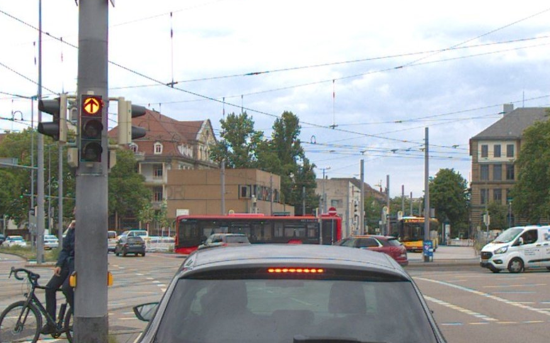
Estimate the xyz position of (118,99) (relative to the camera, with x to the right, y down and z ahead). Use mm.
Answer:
(-2001, -877, 13145)

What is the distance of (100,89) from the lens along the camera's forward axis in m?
13.0

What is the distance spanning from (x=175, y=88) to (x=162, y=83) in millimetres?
737

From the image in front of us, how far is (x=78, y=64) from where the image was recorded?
13.1 m

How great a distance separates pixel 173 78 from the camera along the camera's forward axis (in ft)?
92.9

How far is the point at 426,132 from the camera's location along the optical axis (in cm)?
6169

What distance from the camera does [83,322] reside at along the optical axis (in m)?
12.8

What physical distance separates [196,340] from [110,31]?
9328 mm

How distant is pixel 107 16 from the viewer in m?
13.1

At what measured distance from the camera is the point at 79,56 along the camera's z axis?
13.0m

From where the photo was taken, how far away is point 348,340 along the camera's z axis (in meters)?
4.27

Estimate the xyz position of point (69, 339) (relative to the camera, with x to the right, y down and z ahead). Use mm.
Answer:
(-2730, 2131, 13488)

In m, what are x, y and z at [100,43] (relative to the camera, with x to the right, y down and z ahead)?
(-2.21, -1.54, 13.04)

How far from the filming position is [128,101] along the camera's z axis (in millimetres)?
13225
